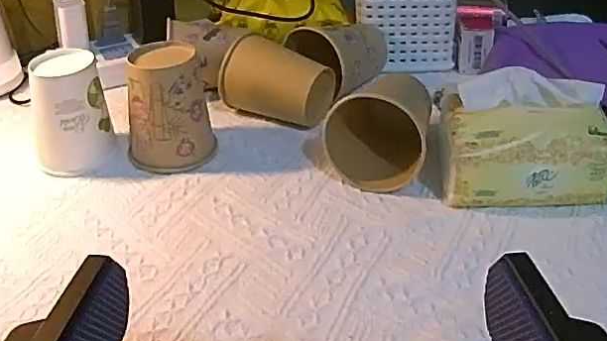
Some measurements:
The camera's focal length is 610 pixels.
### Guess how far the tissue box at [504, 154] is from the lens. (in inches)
15.1

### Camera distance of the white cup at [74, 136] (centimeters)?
43.9

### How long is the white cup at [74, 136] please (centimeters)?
9.7

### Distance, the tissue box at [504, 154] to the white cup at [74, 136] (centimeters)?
30.9

